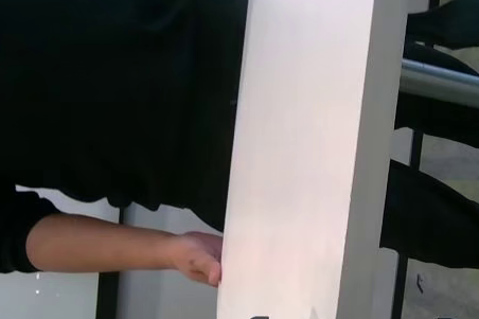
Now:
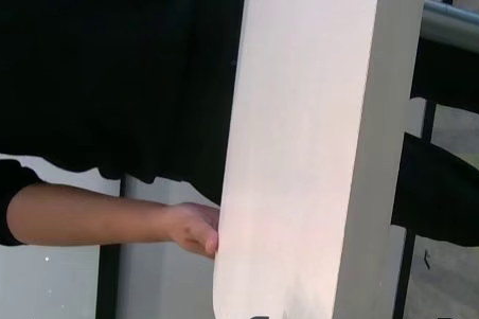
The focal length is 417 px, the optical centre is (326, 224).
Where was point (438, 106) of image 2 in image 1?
[424, 135]
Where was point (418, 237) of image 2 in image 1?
[410, 261]
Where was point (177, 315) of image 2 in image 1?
out of view
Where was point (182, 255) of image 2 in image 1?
[179, 286]
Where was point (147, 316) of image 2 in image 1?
out of view
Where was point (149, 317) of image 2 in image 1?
out of view
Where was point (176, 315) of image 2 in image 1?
out of view
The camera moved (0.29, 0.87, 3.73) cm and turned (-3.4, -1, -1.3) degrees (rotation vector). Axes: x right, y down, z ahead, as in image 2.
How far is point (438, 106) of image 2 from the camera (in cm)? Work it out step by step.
Match in image 1: (424, 135)
Lens distortion: small
With the camera's turn undone = (424, 135) rotated by (3.4, 1, 1.3) degrees = (436, 111)
Disparity in y = 111 - 106 = 5 px, too small to triangulate
Depth by eye ≈ 150.0 cm
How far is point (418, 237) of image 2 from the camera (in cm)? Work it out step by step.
Match in image 1: (410, 261)
Lens distortion: small
With the camera's turn undone = (410, 261) rotated by (3.4, 1, 1.3) degrees = (417, 238)
Disparity in x = 417 - 418 = -1 px, too small to triangulate
Depth by eye ≈ 156.4 cm
